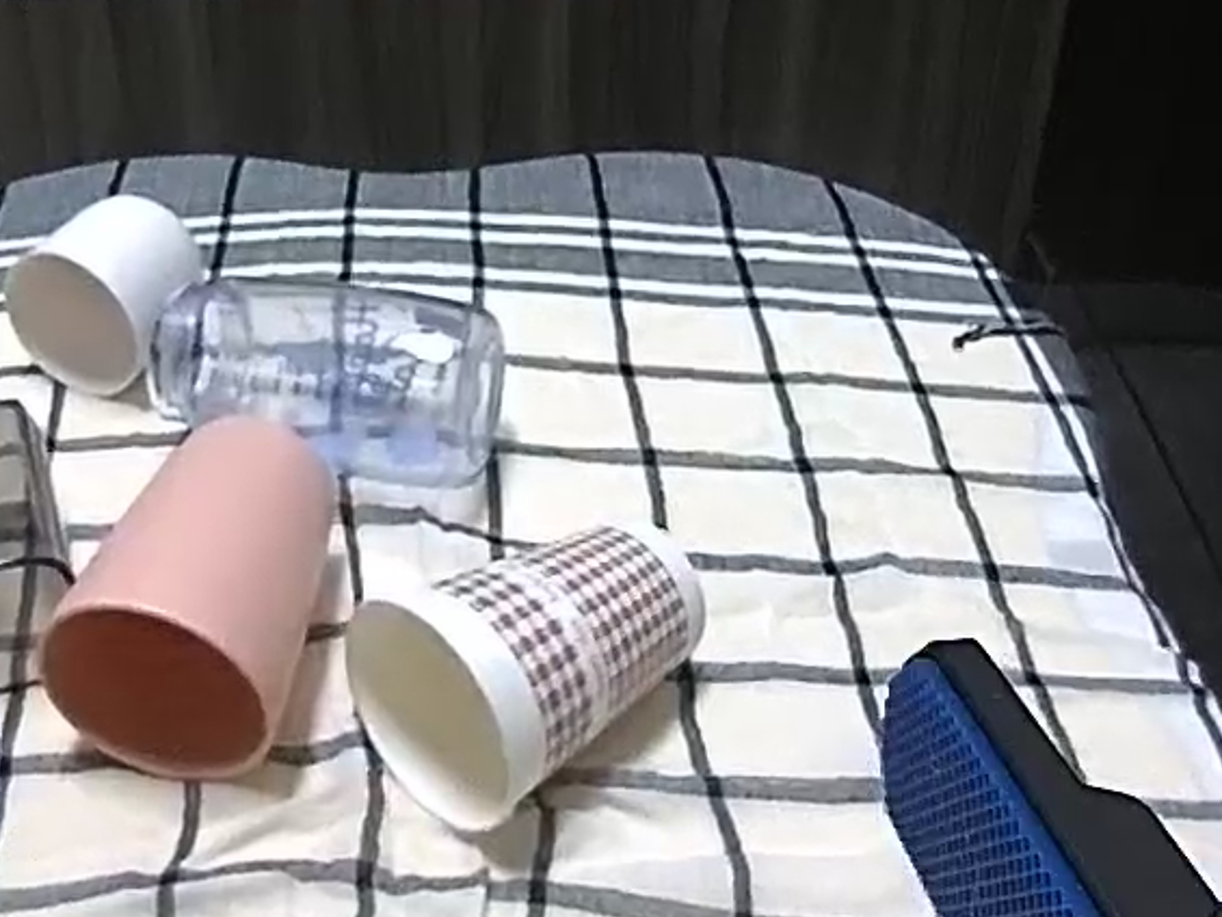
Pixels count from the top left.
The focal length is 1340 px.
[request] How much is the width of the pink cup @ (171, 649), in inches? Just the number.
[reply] 3
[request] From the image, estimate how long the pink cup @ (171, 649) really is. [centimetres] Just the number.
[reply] 12
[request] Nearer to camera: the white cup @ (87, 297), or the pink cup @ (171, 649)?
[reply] pink cup
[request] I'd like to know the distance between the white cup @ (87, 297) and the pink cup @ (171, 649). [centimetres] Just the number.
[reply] 18
